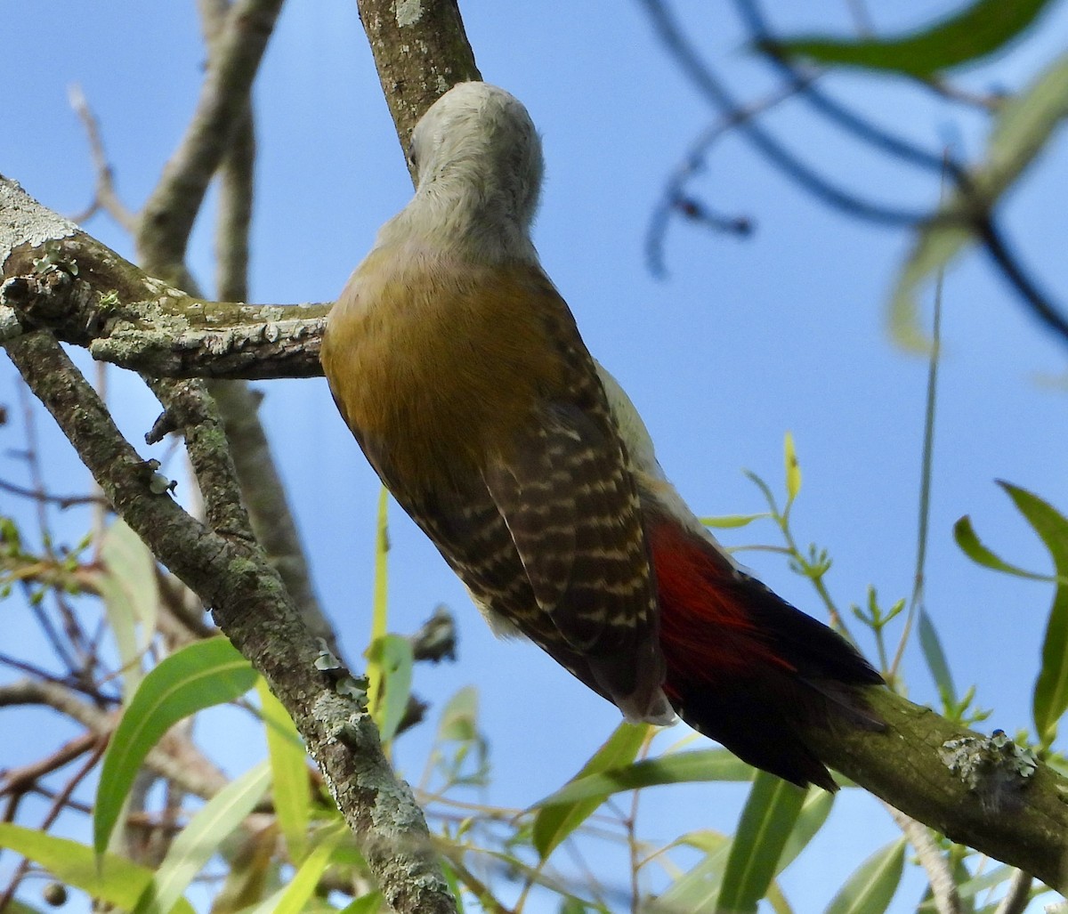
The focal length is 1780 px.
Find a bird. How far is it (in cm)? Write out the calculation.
Location: (561, 465)
Opposite edges: (390, 220), (801, 786)
Apparent span = √((801 − 390)² + (786 − 220)²) = 699 px
Real span ≈ 14.7 cm
Depth = focal length × real span / apparent span = 1780 × 14.7 / 699 = 37.4 cm
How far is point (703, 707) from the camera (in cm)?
35.0
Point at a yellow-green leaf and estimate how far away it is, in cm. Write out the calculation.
Location: (161, 712)
Opposite edges: (93, 845), (228, 642)
Apparent span = √((228 − 93)² + (845 − 642)²) = 244 px
Real span ≈ 5.5 cm
Depth = focal length × real span / apparent span = 1780 × 5.5 / 244 = 40.1 cm
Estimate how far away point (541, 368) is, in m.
0.382
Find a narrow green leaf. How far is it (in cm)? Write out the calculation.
Location: (380, 597)
Opposite edges: (376, 721), (384, 486)
Apparent span = √((384 − 376)² + (721 − 486)²) = 235 px
Real span ≈ 5.9 cm
Depth = focal length × real span / apparent span = 1780 × 5.9 / 235 = 44.7 cm
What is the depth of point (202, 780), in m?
0.522
